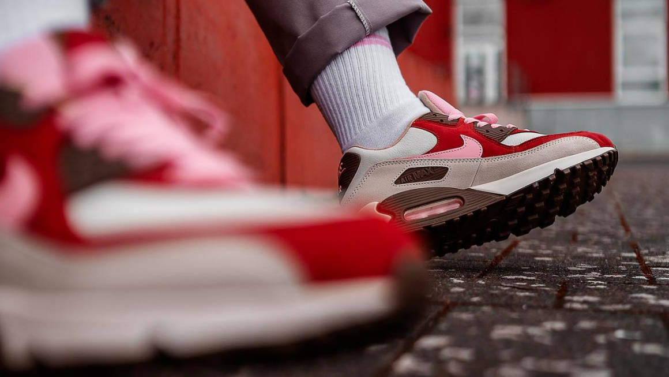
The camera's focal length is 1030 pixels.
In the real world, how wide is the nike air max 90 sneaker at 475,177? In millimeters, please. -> The span of the nike air max 90 sneaker at 475,177 from edge to edge is 127 mm.
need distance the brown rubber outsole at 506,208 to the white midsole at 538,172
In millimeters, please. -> The Euclidean distance from the brown rubber outsole at 506,208 to the white midsole at 538,172 measures 47 mm.
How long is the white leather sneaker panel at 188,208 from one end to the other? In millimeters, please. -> Taking its longest dimension, the white leather sneaker panel at 188,208 measures about 179 mm.
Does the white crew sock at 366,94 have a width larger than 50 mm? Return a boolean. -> True
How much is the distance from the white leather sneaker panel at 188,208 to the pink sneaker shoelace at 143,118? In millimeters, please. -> Going straight from the white leather sneaker panel at 188,208 to the pink sneaker shoelace at 143,118 covers 80 mm.
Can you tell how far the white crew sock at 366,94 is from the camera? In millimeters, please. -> The photo places the white crew sock at 366,94 at a depth of 1078 mm.
